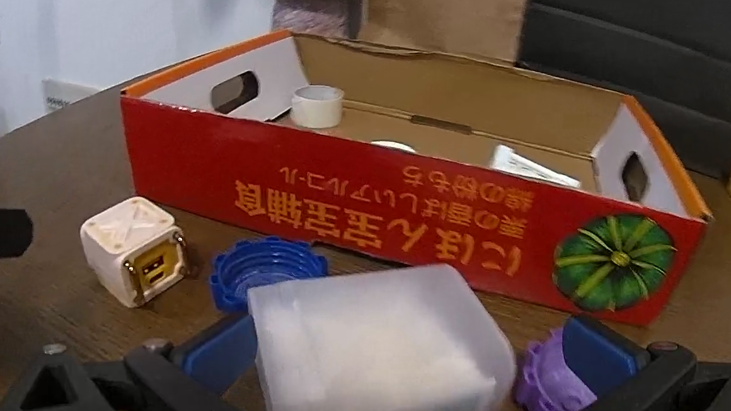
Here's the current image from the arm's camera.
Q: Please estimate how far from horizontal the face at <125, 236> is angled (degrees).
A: Approx. 1°.
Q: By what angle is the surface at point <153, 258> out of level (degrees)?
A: Approx. 89°.
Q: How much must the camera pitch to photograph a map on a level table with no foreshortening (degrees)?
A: Approx. 59°.
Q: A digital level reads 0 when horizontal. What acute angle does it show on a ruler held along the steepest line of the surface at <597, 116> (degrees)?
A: Approx. 89°.
